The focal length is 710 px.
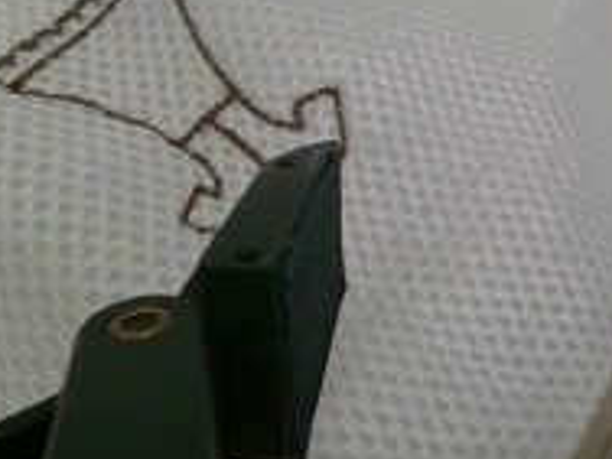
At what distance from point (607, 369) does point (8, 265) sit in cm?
13.8

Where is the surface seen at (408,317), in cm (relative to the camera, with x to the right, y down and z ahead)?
(2.5, 2.1, 16.7)

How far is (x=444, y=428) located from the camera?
0.16 metres

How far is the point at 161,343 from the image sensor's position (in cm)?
7.3

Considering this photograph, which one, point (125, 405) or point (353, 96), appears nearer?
point (125, 405)

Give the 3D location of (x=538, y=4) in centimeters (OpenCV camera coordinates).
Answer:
(7.3, -7.1, 21.0)

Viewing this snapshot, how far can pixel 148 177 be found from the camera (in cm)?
17.0

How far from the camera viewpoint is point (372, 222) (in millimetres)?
173

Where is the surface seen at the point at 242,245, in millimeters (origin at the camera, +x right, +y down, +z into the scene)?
(-7, 2, 83)

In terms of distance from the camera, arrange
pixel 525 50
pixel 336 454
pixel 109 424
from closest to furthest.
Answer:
pixel 109 424, pixel 336 454, pixel 525 50

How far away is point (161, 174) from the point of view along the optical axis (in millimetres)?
171

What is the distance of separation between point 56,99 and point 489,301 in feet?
0.37

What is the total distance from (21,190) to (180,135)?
0.118 ft

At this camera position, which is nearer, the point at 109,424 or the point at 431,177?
the point at 109,424

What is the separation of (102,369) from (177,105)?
118 millimetres

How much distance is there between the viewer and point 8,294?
0.520 feet

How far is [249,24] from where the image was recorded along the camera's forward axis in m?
0.19

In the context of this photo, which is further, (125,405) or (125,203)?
(125,203)

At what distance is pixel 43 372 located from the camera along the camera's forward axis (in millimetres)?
145

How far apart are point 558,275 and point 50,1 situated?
0.14 metres

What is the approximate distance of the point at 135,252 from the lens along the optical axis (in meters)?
0.16

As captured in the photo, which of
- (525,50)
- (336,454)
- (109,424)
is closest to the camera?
(109,424)

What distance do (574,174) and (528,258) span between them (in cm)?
3.2
